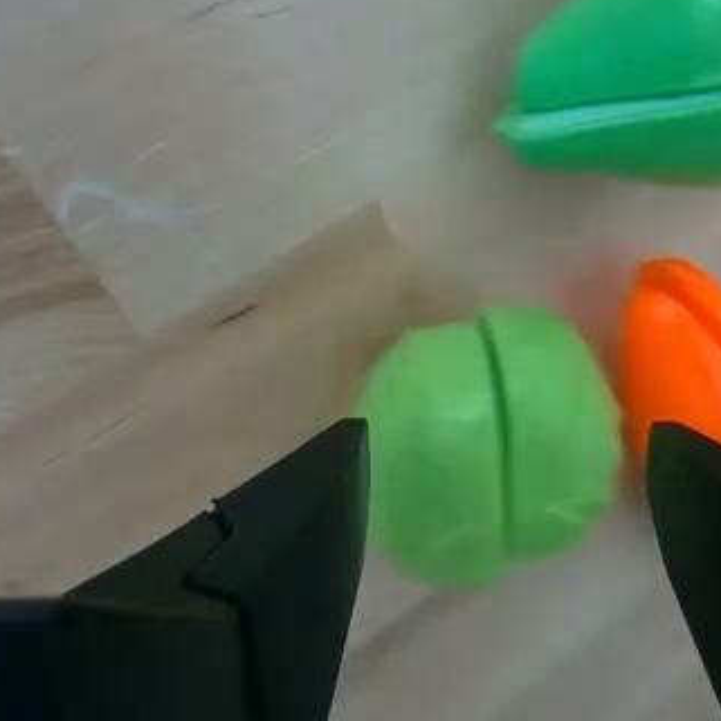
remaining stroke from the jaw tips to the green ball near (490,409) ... 0.009 m
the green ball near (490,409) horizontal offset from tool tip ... Left 0.003 m
